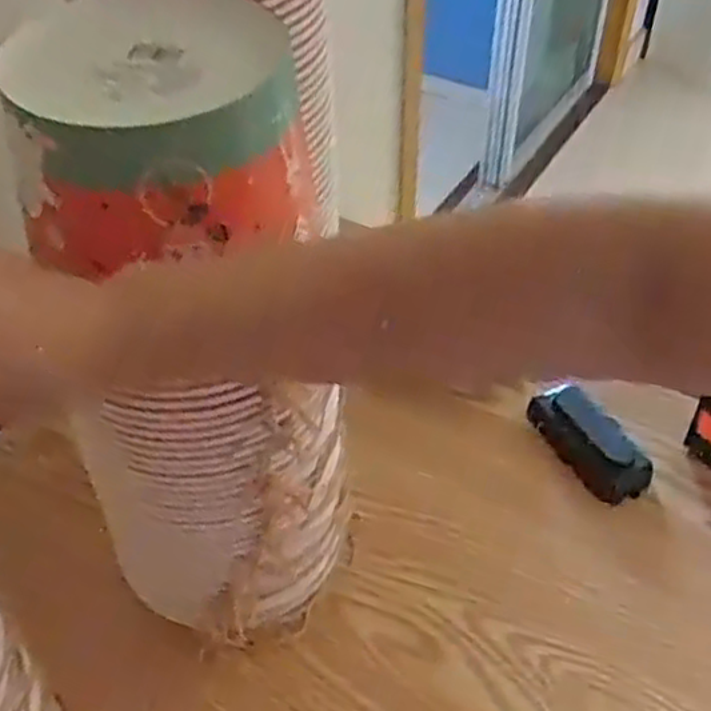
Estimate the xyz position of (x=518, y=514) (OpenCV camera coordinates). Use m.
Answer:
(0.122, 0.119, 0.678)

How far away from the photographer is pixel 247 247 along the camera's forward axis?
0.404m

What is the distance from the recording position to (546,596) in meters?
0.632

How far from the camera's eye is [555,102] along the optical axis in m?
2.708

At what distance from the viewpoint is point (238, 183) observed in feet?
1.260

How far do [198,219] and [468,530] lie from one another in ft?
1.227

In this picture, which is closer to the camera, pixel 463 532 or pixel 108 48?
pixel 108 48

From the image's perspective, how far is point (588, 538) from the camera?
667mm

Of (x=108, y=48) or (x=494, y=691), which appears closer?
(x=108, y=48)

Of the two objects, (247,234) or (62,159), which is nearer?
(62,159)

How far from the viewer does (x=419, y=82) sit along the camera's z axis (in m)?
2.565

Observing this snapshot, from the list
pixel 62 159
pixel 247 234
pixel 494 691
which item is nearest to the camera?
pixel 62 159

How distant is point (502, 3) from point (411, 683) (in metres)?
2.213

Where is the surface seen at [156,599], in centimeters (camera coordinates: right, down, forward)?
(-13.6, 16.6, 60.9)

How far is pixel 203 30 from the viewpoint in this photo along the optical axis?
0.403m

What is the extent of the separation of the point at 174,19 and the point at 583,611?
1.518ft

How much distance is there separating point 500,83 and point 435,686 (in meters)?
2.375

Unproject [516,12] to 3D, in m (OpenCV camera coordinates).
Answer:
(0.458, -0.974, 2.532)

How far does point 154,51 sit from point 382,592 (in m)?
0.396

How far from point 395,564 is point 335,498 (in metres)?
0.084

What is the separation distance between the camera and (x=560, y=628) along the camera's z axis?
24.14 inches

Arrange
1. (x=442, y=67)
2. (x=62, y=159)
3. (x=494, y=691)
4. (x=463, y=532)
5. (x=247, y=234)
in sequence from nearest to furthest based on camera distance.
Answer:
(x=62, y=159)
(x=247, y=234)
(x=494, y=691)
(x=463, y=532)
(x=442, y=67)

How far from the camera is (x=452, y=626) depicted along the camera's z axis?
616mm
